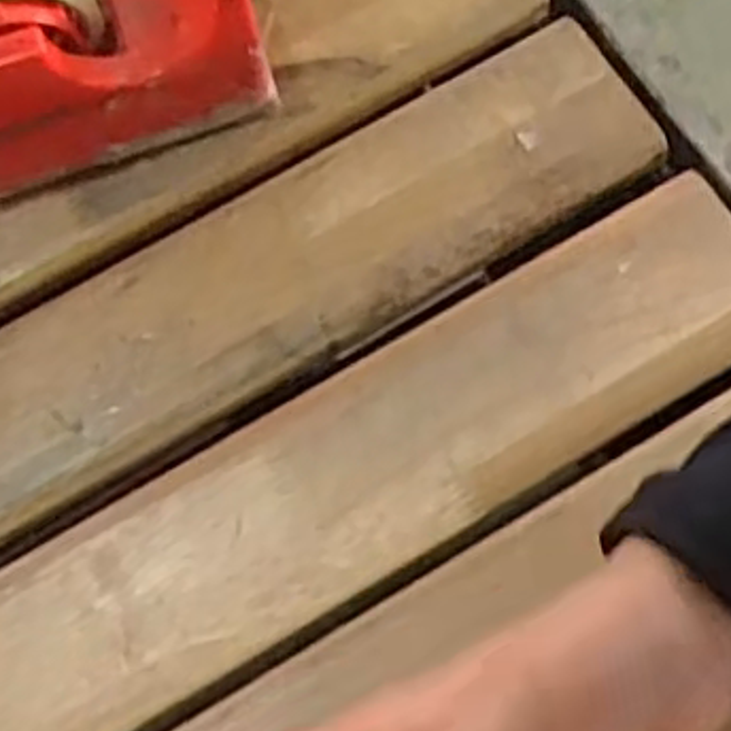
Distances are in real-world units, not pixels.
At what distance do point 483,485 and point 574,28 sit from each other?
0.239 m

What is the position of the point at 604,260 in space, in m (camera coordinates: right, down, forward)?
(0.113, -0.050, 0.574)

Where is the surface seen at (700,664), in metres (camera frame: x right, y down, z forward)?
(0.081, 0.072, 0.299)

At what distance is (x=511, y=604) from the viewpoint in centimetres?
53.4

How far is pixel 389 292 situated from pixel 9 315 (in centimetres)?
18.4

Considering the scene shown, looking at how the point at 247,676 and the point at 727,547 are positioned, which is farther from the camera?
the point at 247,676

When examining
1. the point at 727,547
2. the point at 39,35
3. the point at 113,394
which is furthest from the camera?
the point at 113,394

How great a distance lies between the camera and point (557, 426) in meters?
0.551

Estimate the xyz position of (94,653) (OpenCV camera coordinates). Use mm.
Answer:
(-116, 123, 521)

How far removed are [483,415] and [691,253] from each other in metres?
0.130

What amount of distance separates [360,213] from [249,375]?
0.094m

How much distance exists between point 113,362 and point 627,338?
0.238 m

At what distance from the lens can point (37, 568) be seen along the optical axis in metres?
0.534

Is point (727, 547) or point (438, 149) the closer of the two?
point (727, 547)

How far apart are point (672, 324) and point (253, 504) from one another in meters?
0.211

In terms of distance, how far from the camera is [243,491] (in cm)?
53.8

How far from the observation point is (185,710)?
522mm

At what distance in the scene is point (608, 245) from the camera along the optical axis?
0.575m

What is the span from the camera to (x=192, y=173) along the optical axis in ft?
1.922

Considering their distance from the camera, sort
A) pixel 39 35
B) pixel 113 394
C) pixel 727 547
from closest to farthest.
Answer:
pixel 727 547
pixel 39 35
pixel 113 394

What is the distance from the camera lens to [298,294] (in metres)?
0.564

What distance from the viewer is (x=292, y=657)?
52.7 centimetres

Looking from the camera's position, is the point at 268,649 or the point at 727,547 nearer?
the point at 727,547
